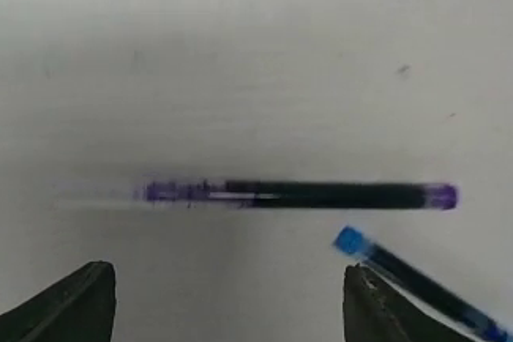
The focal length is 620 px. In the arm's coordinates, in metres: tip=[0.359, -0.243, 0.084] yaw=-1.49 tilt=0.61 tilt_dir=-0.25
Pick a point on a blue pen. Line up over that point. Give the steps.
Blue pen: pixel (452, 308)
Going straight down, the gripper lands at: (190, 195)
Offset right in the image ~ 0.101 m
Offset up in the image ~ -0.051 m
Image right, in the arm's axes = (cos(yaw), sin(yaw)) = (cos(-1.49), sin(-1.49)) = (0.081, -0.997)
Image up, in the arm's axes = (-sin(yaw), cos(yaw)) = (0.997, 0.081)
Move = offset right * image right + offset up * image up = 0.101 * (0.081, -0.997) + (-0.051) * (0.997, 0.081) = (-0.043, -0.105) m
Target = tip + move = (0.359, -0.243) + (-0.043, -0.105) = (0.316, -0.348) m
Length of the move = sqrt((-0.043)**2 + (-0.105)**2) = 0.113 m
Lined up before the move (within 0.02 m)? 0.113 >= 0.02, so no
